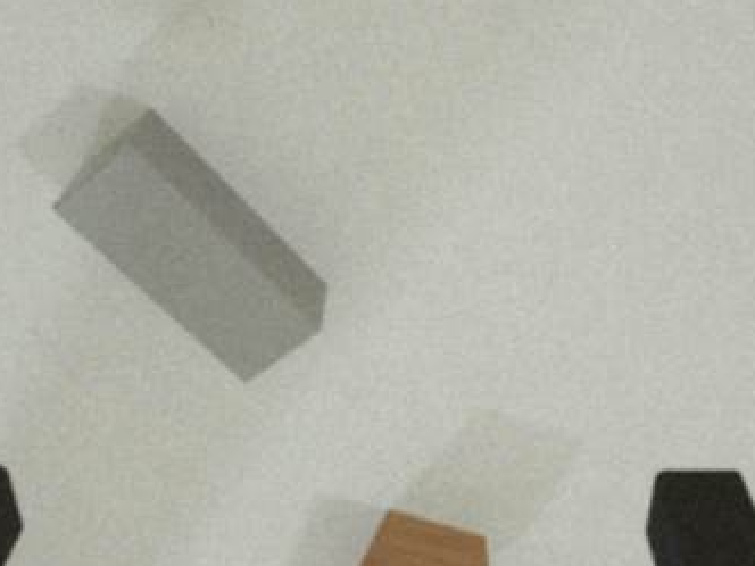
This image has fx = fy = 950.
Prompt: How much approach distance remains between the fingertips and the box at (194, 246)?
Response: Approximately 9.6 cm

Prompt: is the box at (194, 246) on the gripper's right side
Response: No

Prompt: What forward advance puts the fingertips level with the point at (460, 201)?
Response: Approximately 12.0 cm

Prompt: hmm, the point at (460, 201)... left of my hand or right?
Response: Right

